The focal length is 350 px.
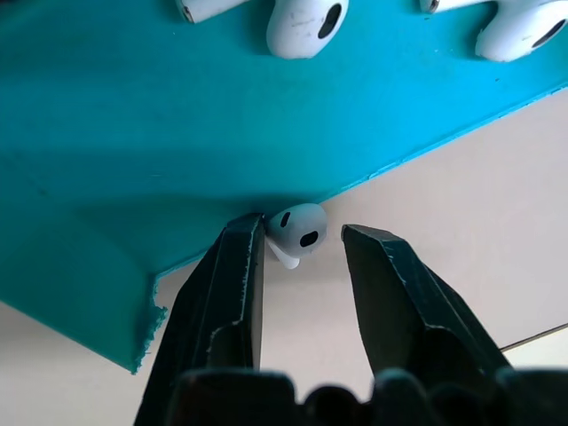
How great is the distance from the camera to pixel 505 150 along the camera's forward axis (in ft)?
0.345

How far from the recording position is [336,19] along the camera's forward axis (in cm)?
6.4

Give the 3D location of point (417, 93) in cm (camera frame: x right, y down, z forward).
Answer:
(3.4, -2.9, 8.6)

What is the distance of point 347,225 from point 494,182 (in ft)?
0.173

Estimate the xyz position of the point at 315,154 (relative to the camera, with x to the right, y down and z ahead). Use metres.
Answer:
(0.009, -0.015, 0.089)

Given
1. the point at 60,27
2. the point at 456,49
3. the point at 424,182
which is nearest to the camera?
the point at 60,27

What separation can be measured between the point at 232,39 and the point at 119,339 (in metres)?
0.073

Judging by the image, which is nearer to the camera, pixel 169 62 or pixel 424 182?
pixel 169 62

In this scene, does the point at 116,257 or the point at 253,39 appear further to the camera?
the point at 116,257

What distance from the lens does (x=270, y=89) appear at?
0.077 metres

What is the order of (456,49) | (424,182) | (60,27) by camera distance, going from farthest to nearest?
(424,182) → (456,49) → (60,27)

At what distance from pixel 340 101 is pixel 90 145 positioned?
57mm

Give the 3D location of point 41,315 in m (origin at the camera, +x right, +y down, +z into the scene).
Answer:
(-0.047, 0.020, 0.068)

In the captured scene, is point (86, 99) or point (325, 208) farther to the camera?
point (325, 208)

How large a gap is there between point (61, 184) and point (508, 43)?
10.5 centimetres

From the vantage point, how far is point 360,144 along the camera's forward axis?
0.298 ft

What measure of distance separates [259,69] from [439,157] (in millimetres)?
59

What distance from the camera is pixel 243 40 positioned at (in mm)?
70

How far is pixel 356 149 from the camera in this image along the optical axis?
9.2 centimetres

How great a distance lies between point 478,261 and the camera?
0.137 m

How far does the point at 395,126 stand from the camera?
0.295 feet

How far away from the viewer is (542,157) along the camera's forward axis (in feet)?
0.363
